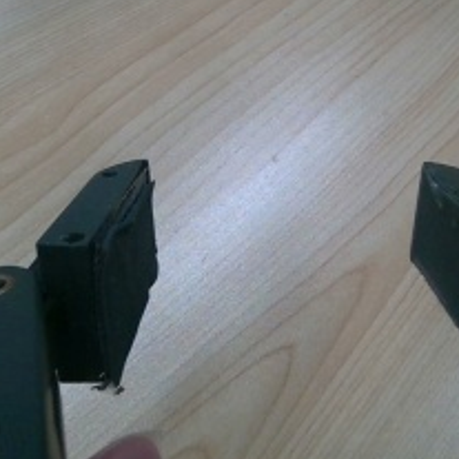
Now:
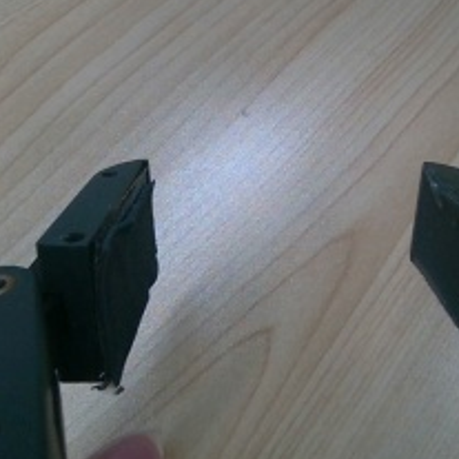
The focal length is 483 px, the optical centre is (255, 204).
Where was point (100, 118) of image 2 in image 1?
[152, 158]
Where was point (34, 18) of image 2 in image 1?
[98, 71]
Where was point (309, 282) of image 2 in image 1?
[326, 307]
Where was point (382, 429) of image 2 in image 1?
[387, 438]
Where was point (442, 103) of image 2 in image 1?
[445, 158]
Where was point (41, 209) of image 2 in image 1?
hidden
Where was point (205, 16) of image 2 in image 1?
[242, 75]
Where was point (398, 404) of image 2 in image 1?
[401, 417]
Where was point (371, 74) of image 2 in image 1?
[384, 131]
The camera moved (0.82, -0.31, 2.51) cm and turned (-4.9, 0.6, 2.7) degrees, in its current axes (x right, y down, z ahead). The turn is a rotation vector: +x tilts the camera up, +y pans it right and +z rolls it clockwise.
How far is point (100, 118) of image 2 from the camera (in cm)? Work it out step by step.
Match in image 1: (152, 158)
Lens distortion: small
Without the rotation = (152, 158) rotated by (4.9, -0.6, -2.7) degrees = (142, 121)
Shift in x = 142 − 100 = 42 px
Pixels from centre = 142 − 255 = -113 px
Depth = (focal length × move right − pixels from centre × move ahead) / shift = (483 × 0.82 − (-113) × 2.51) / 42 = (396.06 − (-283.63)) / 42 = 679.69 / 42 = 16.2 cm
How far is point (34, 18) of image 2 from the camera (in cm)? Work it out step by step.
Match in image 1: (98, 71)
Lens distortion: small
Without the rotation = (98, 71) rotated by (4.9, -0.6, -2.7) degrees = (81, 33)
Shift in x = 81 − 34 = 47 px
Pixels from centre = 81 − 255 = -174 px
Depth = (focal length × move right − pixels from centre × move ahead) / shift = (483 × 0.82 − (-174) × 2.51) / 47 = (396.06 − (-436.74)) / 47 = 832.8 / 47 = 17.7 cm
